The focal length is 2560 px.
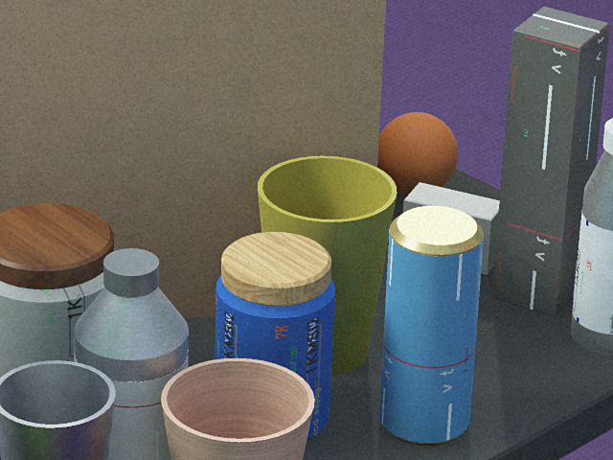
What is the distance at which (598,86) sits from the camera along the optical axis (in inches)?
61.69

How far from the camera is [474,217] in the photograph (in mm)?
1641

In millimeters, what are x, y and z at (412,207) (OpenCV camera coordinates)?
(69, -15, 1658)

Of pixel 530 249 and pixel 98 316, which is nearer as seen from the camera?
pixel 98 316

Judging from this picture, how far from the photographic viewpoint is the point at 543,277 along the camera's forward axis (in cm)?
160.6

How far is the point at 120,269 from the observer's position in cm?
137.1

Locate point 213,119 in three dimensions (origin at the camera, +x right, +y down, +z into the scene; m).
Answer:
(-0.056, -0.066, 1.535)

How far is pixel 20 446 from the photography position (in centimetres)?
132.7

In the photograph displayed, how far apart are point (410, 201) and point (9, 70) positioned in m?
0.295

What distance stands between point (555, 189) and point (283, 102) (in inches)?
7.07

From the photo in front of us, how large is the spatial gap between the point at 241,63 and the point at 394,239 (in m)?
0.162

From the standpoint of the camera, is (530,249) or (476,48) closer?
(530,249)

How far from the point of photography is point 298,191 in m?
1.553

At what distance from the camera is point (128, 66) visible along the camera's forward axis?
151.2 centimetres

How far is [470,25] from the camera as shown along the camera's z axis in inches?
166.59
